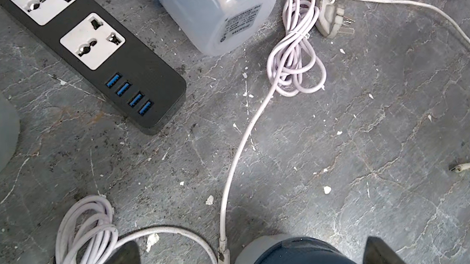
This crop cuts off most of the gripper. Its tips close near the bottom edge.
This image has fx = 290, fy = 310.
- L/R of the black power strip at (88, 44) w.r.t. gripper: left
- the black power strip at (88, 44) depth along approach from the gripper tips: 152 millimeters
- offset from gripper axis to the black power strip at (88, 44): left: 127 millimeters, then up: 23 millimeters
